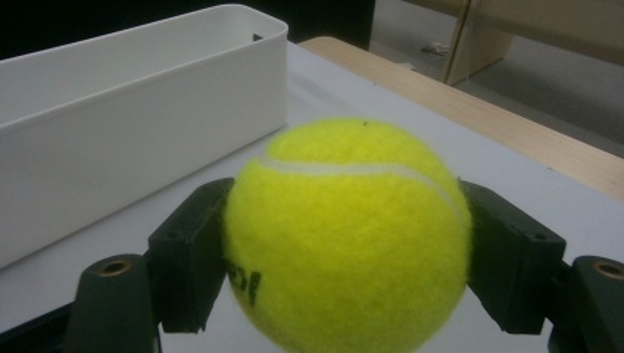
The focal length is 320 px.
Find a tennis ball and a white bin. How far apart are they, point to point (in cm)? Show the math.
Tennis ball: pixel (348, 236), depth ≈ 5.5 cm
White bin: pixel (131, 105), depth ≈ 20.6 cm
Gap in the image plane ≈ 13.5 cm
Depth gap = 20.6 - 5.5 = 15.1 cm
Distance = √(gap in the image plane² + depth gap²) = √(13.5² + 15.1²) = 20.3 cm
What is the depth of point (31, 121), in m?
0.17
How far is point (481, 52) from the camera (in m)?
1.66
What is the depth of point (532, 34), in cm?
128.4
